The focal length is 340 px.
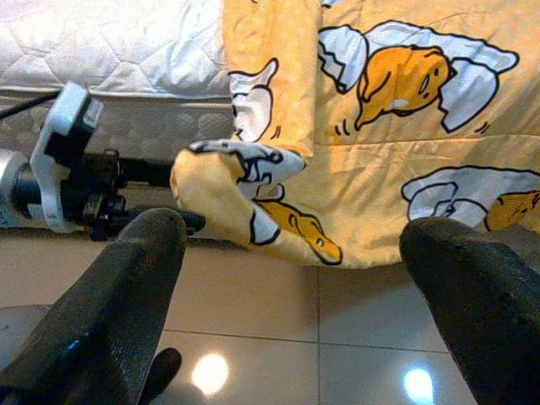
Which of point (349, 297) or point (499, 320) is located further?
point (349, 297)

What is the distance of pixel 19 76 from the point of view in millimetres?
637

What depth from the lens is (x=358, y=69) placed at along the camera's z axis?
56.6cm

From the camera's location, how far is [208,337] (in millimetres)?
869

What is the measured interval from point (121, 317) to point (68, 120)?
21.4 centimetres

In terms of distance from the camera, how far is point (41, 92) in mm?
647

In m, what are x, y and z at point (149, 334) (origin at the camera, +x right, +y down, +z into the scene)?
(-0.026, 0.030, 0.076)

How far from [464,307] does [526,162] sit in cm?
69.5

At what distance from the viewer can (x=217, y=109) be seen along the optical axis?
2.076 ft

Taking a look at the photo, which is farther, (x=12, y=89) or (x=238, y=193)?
(x=12, y=89)

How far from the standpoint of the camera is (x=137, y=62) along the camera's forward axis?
1.991ft

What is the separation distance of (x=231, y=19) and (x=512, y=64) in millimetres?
469

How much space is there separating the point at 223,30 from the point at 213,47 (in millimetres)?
32

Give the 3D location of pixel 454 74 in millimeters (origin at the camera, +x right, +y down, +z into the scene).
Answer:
(303, -202, 552)

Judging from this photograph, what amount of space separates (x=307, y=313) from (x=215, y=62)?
64.0 centimetres

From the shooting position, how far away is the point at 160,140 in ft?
2.295

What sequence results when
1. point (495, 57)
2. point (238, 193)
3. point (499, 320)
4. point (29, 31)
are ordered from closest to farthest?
point (499, 320) < point (238, 193) < point (495, 57) < point (29, 31)

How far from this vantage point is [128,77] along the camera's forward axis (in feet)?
1.994

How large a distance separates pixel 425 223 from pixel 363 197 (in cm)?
52.6

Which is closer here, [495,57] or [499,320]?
[499,320]

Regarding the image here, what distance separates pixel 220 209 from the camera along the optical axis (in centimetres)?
30.8

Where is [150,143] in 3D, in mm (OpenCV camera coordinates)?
(-245, -115, 708)

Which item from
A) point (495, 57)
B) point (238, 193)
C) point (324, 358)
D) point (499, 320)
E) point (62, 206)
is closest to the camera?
point (499, 320)
